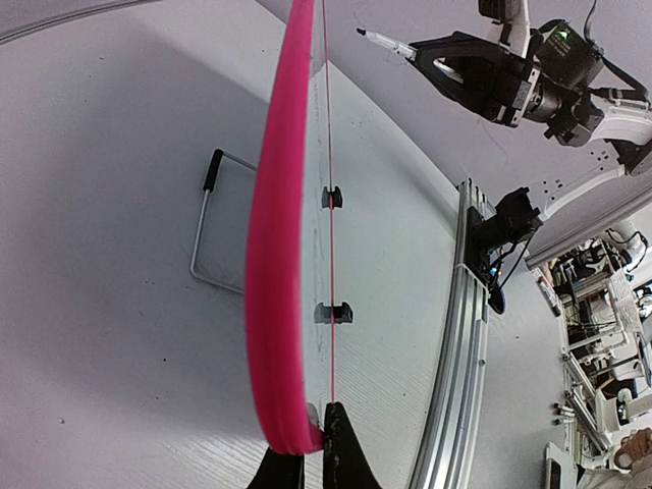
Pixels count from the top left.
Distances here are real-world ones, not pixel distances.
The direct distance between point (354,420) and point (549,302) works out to 82 cm.
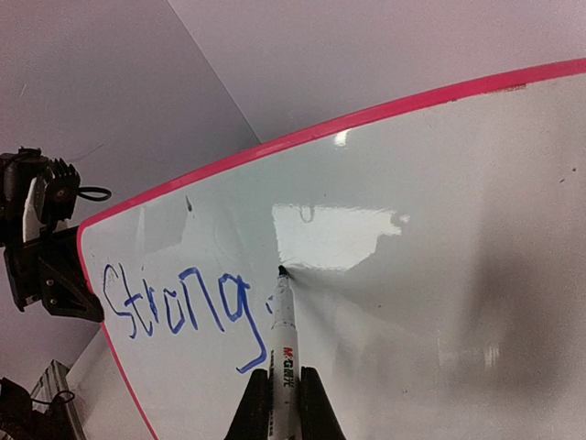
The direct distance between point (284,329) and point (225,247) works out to 6 cm.
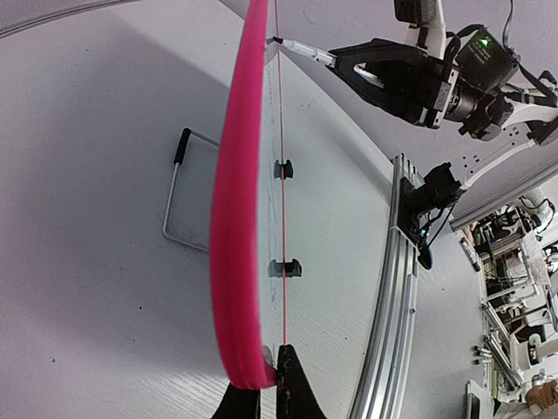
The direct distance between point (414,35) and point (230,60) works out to 39 cm.
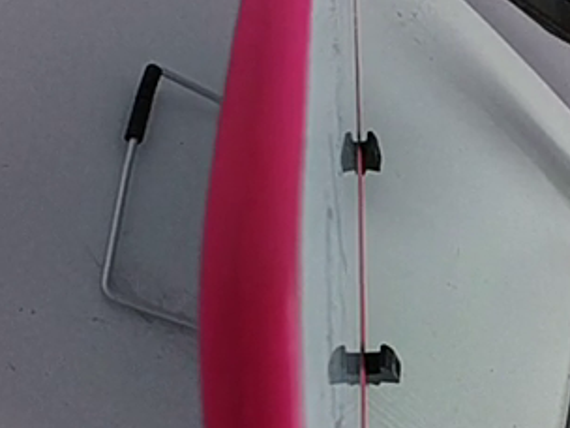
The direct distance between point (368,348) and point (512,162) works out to 29 cm.
